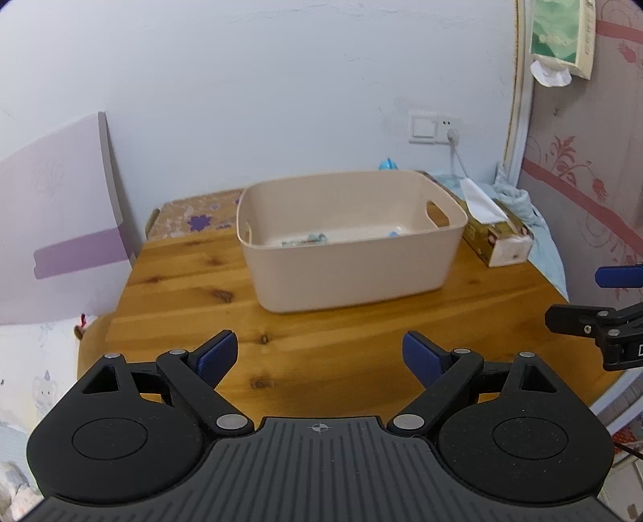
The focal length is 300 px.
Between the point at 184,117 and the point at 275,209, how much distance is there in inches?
14.86

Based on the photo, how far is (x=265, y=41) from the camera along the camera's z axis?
54.2 cm

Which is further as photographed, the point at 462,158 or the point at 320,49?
the point at 462,158

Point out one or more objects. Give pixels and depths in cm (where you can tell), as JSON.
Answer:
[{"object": "desk", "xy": [321, 345], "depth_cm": 36.0}, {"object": "beige bin", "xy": [354, 240]}]

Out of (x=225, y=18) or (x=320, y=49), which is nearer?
(x=225, y=18)

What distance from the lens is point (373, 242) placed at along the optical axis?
32.6cm

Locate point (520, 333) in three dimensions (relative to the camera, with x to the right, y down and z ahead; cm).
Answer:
(28.2, 9.8, 34.6)

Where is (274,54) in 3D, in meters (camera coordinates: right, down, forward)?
(-0.106, -0.486, 0.568)

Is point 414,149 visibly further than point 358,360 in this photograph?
Yes

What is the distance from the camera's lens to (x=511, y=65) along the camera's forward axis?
65.1 centimetres

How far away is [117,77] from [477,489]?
84.2cm

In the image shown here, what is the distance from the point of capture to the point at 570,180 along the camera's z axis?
623 mm

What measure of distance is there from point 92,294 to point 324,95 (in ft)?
2.726

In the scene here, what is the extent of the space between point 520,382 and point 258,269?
0.302 meters

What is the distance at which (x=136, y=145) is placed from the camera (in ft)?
2.009

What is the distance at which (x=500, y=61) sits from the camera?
64.3 cm

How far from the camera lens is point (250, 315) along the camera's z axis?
0.402 m

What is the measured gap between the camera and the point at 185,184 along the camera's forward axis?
2.337 feet
